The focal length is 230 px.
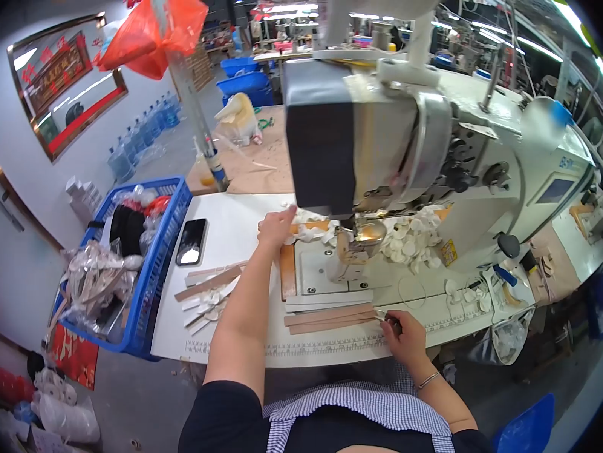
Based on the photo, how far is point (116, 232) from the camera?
21.44 inches

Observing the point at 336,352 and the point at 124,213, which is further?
the point at 124,213

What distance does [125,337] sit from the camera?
371mm

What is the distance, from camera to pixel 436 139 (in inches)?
5.63

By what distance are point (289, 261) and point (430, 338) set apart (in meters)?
0.36

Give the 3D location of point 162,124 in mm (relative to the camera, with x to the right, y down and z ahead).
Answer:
(-2139, -1596, 2859)

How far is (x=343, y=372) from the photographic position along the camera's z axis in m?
0.54

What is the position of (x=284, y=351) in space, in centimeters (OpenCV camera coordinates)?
(-3.2, 24.6, 41.0)

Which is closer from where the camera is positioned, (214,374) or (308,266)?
(214,374)

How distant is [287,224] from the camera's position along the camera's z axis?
49.9 centimetres

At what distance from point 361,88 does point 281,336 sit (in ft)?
1.44

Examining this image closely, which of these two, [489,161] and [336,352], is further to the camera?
[336,352]

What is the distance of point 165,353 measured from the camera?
0.40m

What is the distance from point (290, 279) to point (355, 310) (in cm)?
15.9

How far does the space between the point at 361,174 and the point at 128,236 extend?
69.6 cm

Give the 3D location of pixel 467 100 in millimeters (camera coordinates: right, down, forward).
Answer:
(148, -111, 142)

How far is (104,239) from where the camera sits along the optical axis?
2.080 ft

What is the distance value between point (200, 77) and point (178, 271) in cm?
519.5

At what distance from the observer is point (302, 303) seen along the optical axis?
1.538 feet

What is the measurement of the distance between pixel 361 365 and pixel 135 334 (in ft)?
1.96

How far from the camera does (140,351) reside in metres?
0.41

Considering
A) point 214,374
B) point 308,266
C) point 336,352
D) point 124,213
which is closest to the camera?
point 214,374

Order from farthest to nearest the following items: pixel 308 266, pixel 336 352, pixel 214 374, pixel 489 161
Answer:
pixel 308 266 > pixel 336 352 > pixel 214 374 > pixel 489 161
